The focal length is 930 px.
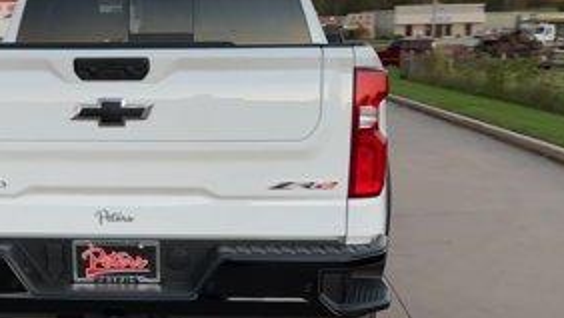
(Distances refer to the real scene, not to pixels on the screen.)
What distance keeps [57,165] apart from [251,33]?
7.55ft

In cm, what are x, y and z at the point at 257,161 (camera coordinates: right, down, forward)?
(-10, 1, 354)

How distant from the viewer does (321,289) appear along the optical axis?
3.59m

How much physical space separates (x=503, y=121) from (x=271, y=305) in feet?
40.4

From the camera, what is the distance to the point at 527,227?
810 cm

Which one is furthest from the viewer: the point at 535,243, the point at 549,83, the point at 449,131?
the point at 549,83

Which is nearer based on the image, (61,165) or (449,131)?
(61,165)

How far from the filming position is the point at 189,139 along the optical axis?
3.51 m

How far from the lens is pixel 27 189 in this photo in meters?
3.53

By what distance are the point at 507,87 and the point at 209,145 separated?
18900mm

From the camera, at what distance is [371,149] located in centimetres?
359

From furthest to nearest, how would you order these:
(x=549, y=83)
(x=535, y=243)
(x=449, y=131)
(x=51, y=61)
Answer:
(x=549, y=83), (x=449, y=131), (x=535, y=243), (x=51, y=61)

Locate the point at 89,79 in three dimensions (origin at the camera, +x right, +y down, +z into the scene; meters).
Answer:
(-0.73, -0.30, 3.48)

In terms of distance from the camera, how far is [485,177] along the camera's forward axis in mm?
10644

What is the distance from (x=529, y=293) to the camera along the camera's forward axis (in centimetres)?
616

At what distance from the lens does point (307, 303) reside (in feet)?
11.9

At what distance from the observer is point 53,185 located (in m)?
3.53

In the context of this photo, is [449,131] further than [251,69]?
Yes

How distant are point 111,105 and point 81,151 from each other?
212mm

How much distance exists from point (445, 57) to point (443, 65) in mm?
1276

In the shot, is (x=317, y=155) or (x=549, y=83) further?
(x=549, y=83)

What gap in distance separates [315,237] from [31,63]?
127cm

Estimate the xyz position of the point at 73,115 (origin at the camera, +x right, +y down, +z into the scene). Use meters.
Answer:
(-0.79, -0.17, 3.47)
